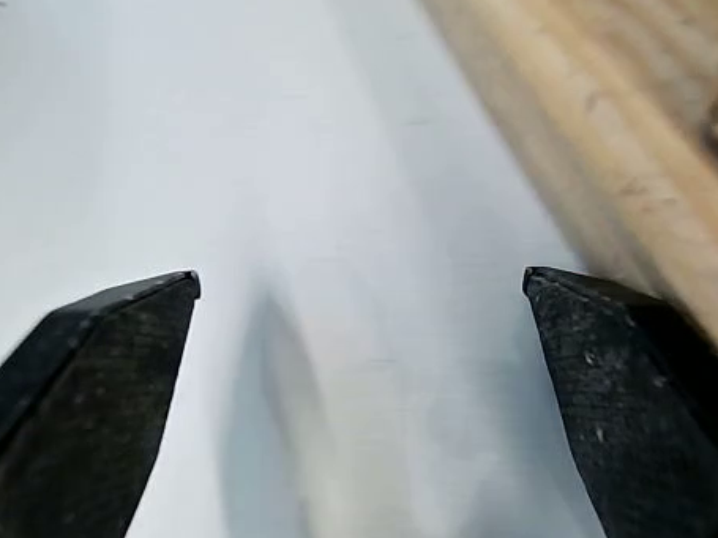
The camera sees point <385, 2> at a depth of 5.7 inches.
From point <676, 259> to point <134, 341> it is 3.4 inches.
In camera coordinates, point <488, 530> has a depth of 3.4 inches.
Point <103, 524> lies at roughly 2.6 inches from the camera.
